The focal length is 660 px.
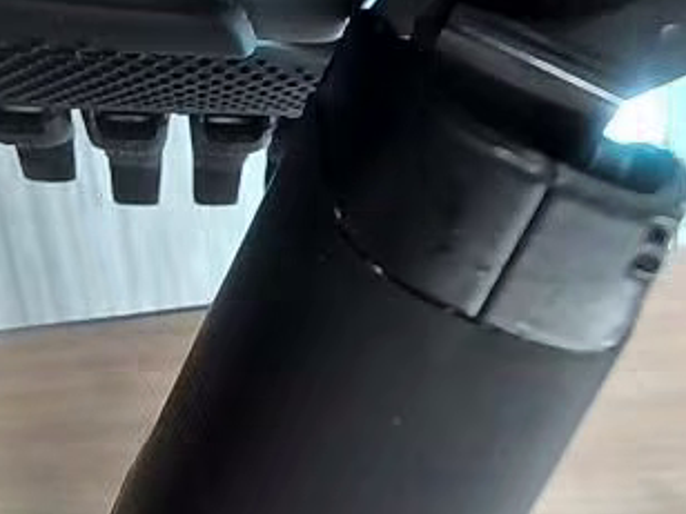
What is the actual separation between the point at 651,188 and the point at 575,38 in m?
0.013

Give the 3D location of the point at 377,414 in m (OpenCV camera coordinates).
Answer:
(0.003, 0.012, 0.052)

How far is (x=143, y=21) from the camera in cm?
5.4

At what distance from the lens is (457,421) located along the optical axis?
53 millimetres

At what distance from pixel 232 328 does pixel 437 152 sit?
0.86 inches

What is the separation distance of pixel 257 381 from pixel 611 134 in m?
0.036

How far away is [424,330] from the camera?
2.01 inches

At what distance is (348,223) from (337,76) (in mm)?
13

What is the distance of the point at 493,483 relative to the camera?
5.5cm

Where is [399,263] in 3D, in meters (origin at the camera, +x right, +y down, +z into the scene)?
(0.004, 0.001, 0.051)

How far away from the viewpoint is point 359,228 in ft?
0.169

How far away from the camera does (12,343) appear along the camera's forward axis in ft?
0.425

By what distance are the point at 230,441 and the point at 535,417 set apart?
0.024m

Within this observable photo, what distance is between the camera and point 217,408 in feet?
0.182

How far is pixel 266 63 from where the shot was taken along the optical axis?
6.8cm

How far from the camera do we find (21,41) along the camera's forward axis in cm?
5.9

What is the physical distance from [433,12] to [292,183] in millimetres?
17

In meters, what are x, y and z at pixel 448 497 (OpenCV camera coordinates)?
(0.008, 0.019, 0.054)
